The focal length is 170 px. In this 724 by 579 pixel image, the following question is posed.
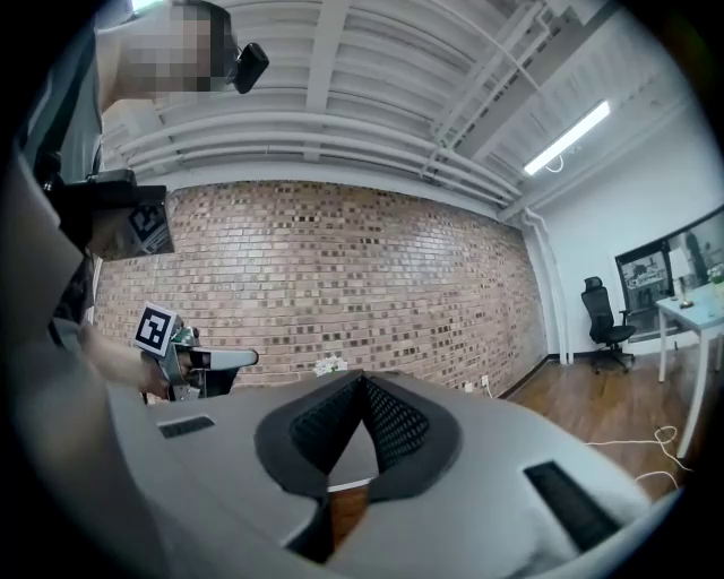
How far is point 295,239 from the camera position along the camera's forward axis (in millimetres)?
1215

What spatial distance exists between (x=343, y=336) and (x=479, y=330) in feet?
4.497

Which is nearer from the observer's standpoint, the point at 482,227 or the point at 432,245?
the point at 432,245

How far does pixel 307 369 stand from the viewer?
102.2 cm

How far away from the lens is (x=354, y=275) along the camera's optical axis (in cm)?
127.4

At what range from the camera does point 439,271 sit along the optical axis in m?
1.520

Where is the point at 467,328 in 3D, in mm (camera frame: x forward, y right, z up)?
(1467, 1019, -420)

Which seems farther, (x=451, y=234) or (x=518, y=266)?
(x=518, y=266)

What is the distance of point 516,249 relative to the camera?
216.2 cm

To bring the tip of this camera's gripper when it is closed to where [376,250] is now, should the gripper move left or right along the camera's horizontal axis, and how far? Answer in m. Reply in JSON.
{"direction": "right", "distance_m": 0.123}

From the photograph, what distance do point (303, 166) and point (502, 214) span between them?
283.0 centimetres

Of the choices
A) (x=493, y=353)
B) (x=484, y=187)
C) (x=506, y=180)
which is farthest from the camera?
(x=506, y=180)

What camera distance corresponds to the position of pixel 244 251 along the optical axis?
1.085 m

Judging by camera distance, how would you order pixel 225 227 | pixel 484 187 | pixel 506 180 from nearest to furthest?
pixel 225 227, pixel 484 187, pixel 506 180

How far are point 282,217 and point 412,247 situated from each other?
1135 millimetres

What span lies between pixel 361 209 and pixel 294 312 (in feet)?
3.377

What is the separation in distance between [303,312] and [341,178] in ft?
4.214

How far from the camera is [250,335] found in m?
0.973

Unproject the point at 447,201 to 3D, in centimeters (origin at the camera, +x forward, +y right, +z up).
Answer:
(183.3, 103.9, 101.3)

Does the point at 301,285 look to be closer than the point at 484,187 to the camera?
Yes

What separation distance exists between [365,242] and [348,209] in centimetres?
34.3

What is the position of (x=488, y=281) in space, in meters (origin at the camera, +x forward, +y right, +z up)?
(1.722, 1.465, 0.046)

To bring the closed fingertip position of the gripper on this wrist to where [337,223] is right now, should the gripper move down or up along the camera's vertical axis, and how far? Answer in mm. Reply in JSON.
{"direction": "up", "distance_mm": 560}

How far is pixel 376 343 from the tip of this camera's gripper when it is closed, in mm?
1152

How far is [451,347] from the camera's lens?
1363 mm

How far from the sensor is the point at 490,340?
1526 millimetres

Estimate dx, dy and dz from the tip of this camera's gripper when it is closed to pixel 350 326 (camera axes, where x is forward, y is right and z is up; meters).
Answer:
(1.065, -0.076, -0.236)
